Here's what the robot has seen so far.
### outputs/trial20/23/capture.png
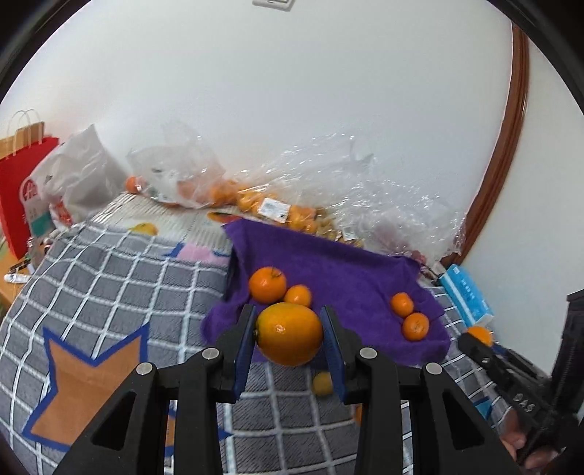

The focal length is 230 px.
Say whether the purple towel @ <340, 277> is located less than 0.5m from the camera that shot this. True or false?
True
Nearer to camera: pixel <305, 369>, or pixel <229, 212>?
pixel <305, 369>
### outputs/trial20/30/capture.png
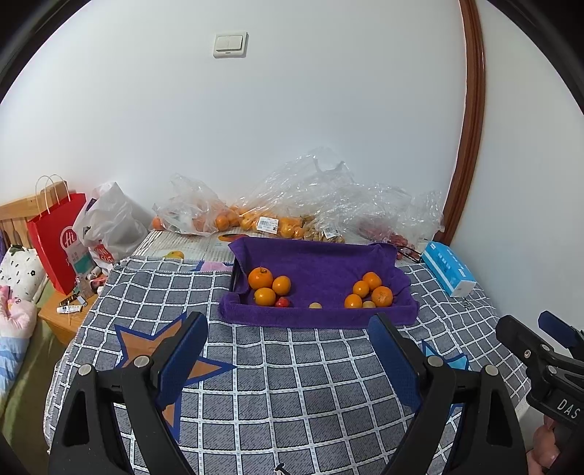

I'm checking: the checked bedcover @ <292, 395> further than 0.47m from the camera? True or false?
False
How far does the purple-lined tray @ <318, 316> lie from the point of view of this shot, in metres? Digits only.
0.333
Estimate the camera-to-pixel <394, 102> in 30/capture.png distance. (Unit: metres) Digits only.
0.497
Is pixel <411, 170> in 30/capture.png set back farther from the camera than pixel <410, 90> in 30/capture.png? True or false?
True
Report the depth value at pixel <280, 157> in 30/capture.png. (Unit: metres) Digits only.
0.580
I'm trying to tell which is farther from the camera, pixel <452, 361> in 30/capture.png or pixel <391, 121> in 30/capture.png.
pixel <391, 121> in 30/capture.png
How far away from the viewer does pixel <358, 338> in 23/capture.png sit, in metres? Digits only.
0.088
